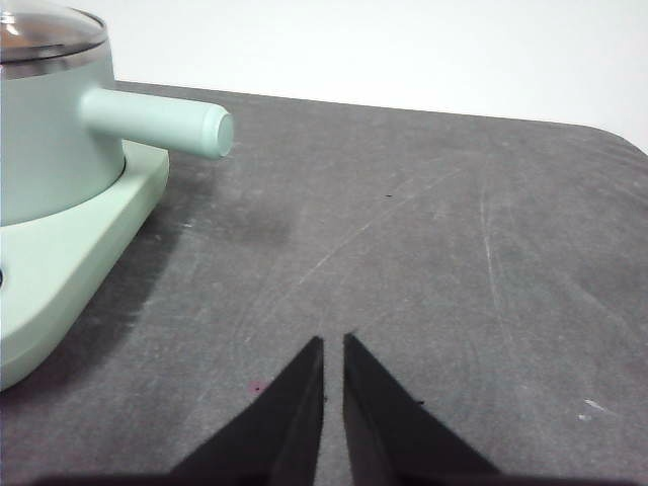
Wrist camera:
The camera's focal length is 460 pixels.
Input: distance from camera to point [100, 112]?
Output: 26.2 cm.
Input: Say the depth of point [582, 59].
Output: 65.9 cm.
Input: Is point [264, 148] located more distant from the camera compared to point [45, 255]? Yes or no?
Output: Yes.
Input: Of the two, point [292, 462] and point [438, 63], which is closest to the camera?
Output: Point [292, 462].
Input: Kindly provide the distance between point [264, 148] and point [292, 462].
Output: 47.1 cm.
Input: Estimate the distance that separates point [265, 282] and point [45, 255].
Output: 13.5 cm.
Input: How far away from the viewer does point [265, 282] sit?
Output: 32.5 cm.
